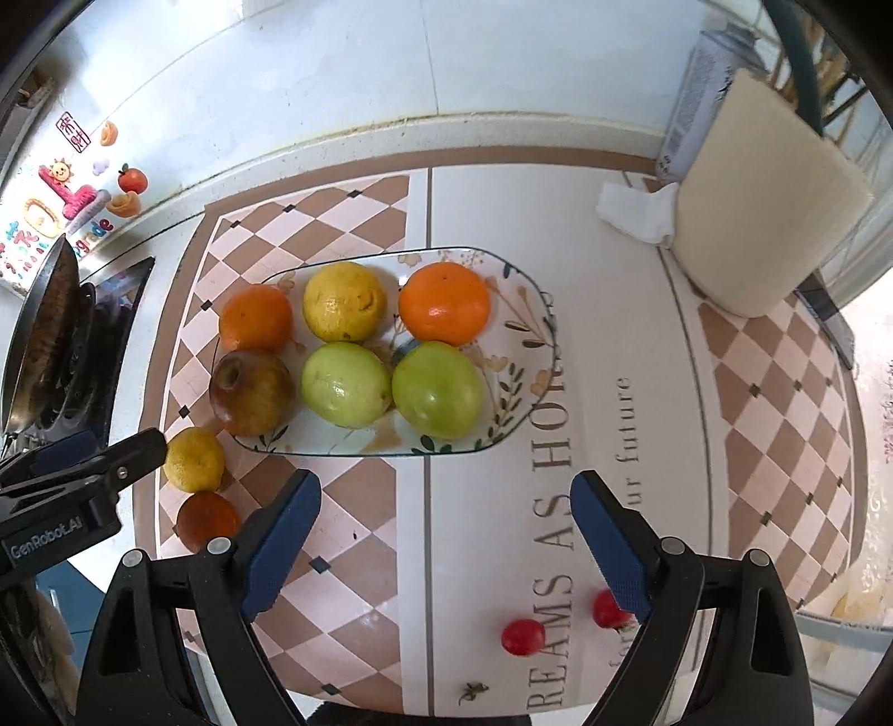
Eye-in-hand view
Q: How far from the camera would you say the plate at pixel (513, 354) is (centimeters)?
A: About 25 cm.
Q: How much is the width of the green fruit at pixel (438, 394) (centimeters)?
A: About 6 cm.
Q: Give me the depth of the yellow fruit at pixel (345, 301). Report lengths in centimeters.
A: About 22 cm.
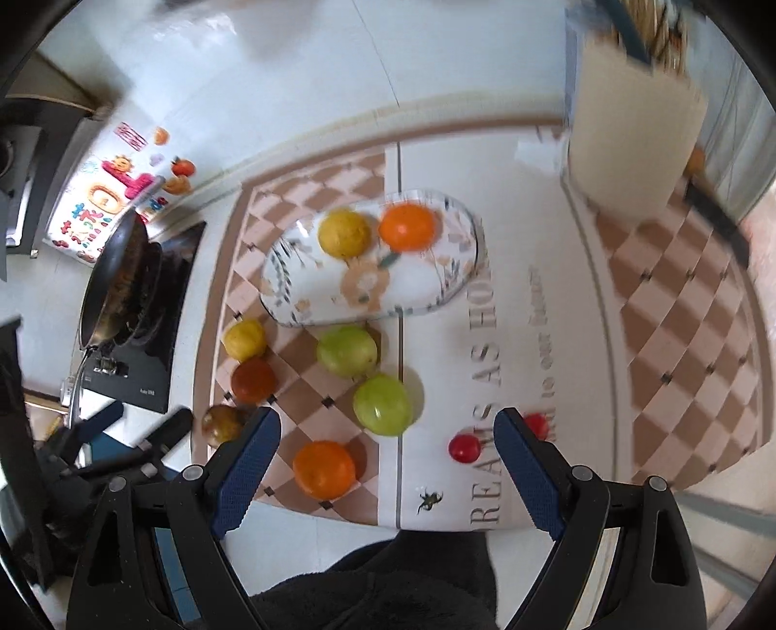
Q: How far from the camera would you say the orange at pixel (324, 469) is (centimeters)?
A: About 26 cm.
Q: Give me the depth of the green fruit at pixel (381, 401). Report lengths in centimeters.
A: About 26 cm.
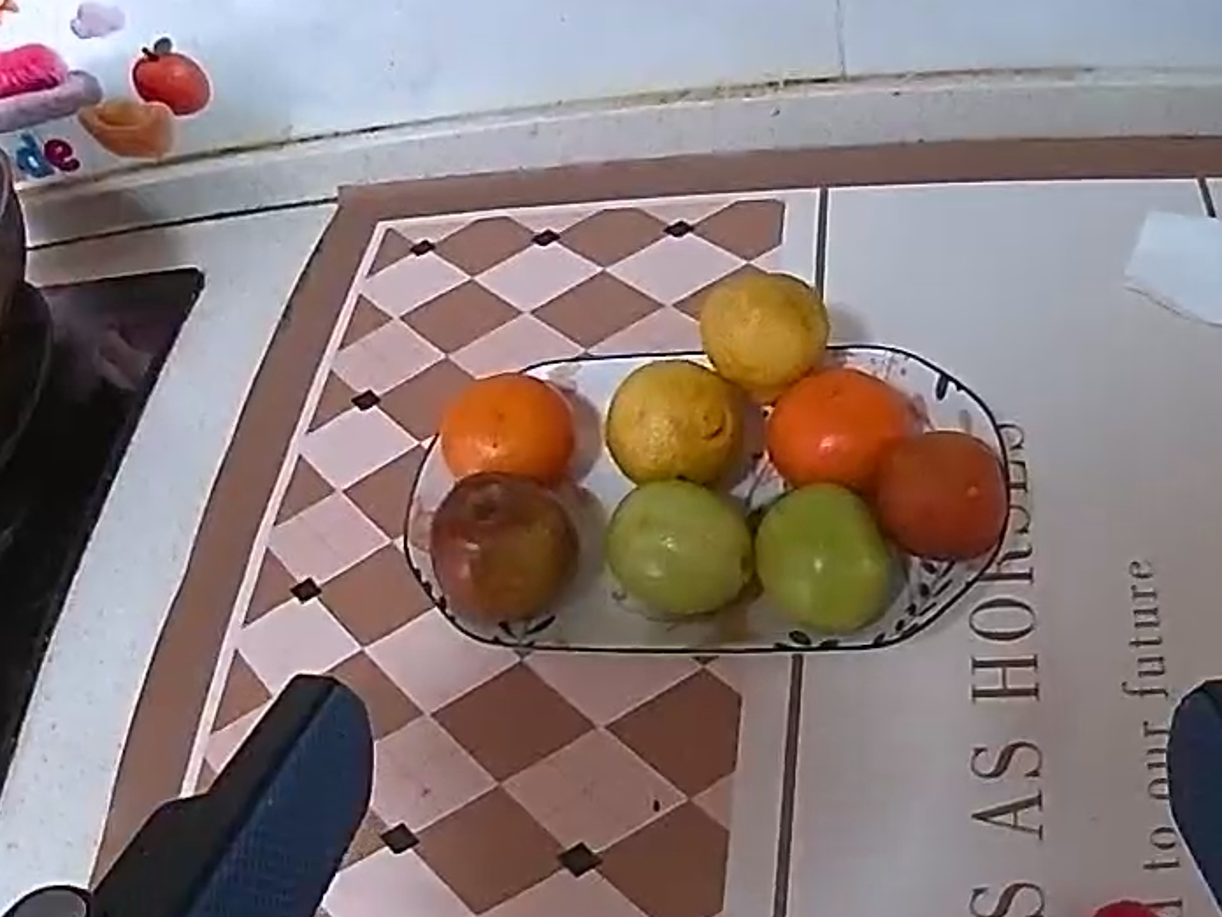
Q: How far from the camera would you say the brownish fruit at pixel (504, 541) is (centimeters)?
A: About 44 cm.
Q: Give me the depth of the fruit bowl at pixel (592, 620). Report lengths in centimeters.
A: About 47 cm.
